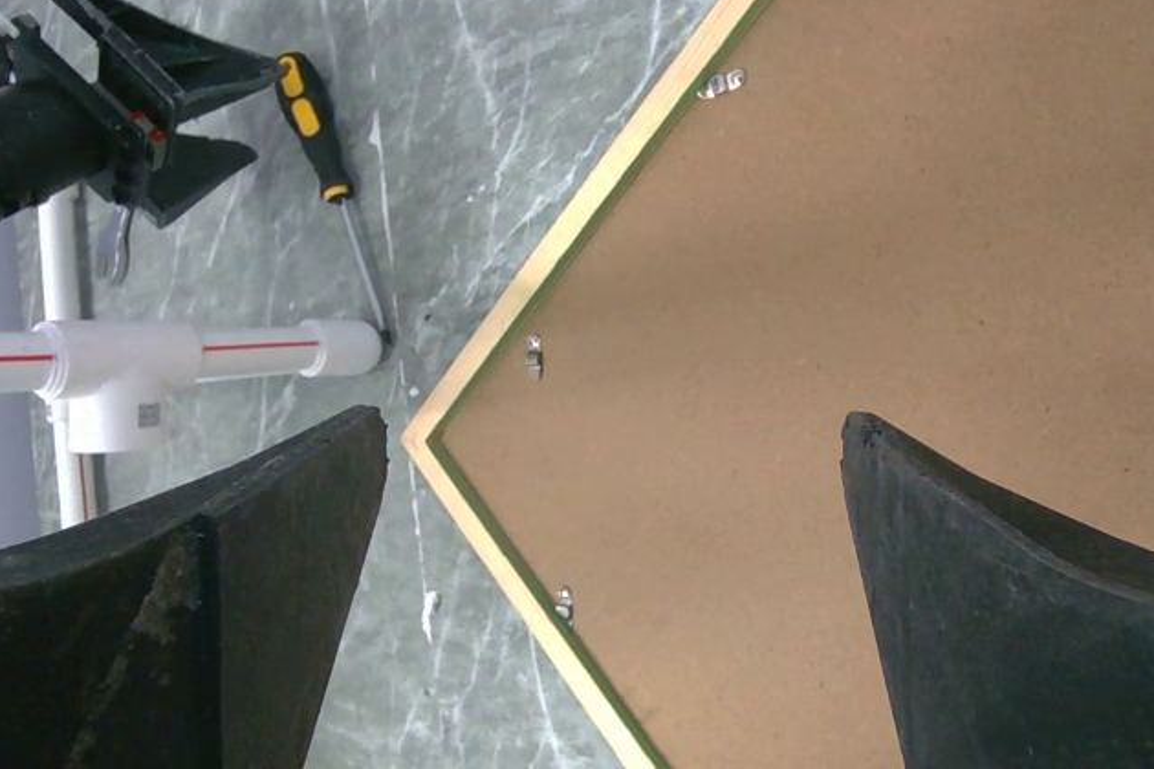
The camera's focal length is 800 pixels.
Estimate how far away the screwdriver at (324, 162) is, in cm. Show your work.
Real span ≈ 19.5 cm
Edges: (288, 52), (386, 345)
Span in pixels = √((386 - 288)² + (345 - 52)²) = 309 px
Depth = focal length · real span / span in pixels = 800 · 19.5 / 309 = 50.5 cm
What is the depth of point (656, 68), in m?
0.392
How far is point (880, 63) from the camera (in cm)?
32.7
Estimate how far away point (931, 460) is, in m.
0.114
